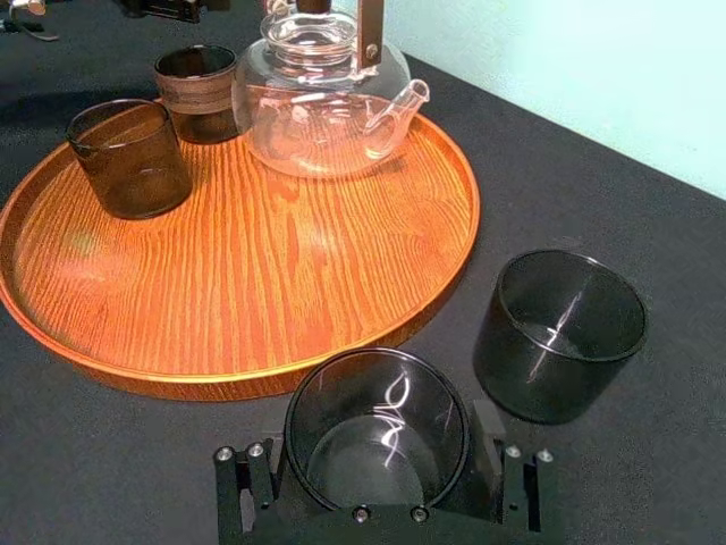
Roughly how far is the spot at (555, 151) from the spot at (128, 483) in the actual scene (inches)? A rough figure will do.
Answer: 15
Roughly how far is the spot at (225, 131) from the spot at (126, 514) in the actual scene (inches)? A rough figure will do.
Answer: 12
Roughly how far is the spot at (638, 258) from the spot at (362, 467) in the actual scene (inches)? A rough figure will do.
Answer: 9
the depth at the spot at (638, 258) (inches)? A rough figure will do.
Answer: 12
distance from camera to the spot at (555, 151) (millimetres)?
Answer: 389
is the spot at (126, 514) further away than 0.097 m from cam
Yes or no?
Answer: Yes
